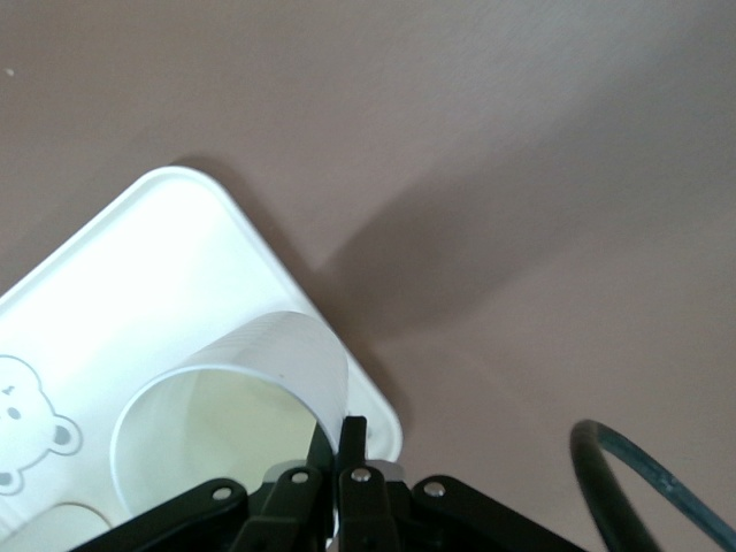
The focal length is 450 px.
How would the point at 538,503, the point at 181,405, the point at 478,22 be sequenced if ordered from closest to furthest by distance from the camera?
the point at 181,405
the point at 478,22
the point at 538,503

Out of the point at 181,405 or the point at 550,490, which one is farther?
the point at 550,490

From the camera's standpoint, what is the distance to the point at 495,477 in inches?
11.01

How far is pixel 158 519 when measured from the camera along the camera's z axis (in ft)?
0.327

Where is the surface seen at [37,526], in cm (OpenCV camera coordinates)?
(-23.5, 17.5, 31.2)

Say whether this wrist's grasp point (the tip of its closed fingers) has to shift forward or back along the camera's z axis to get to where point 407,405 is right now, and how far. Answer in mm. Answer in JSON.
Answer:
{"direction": "forward", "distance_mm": 108}

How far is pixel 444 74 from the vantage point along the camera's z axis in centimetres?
22.2

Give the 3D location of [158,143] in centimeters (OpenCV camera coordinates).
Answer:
(-11.7, -7.4, 24.3)

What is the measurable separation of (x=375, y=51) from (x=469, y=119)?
0.058 m

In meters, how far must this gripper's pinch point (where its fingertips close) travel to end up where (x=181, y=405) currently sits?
0.064

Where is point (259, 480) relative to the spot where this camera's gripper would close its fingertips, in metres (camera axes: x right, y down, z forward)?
(-0.036, 0.025, 0.022)

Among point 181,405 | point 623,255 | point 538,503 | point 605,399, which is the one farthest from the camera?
point 538,503

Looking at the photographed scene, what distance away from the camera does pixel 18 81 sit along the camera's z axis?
24.1 cm

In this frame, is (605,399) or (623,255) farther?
(605,399)

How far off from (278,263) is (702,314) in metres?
0.235

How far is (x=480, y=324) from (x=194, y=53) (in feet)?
0.695

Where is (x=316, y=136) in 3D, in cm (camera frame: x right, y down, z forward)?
(-2.9, -7.5, 23.5)

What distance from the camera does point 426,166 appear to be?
0.769ft

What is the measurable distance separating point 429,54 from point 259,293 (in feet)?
0.511

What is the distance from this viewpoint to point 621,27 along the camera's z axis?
0.688ft

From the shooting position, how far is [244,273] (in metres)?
0.252

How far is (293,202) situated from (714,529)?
319mm

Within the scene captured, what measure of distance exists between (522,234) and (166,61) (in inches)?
8.25

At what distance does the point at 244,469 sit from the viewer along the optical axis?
0.187 m

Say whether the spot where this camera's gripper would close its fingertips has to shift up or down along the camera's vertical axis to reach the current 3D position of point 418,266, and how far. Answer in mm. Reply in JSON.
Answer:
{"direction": "up", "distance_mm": 66}

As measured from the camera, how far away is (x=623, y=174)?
0.227 m

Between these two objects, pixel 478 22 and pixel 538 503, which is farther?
pixel 538 503
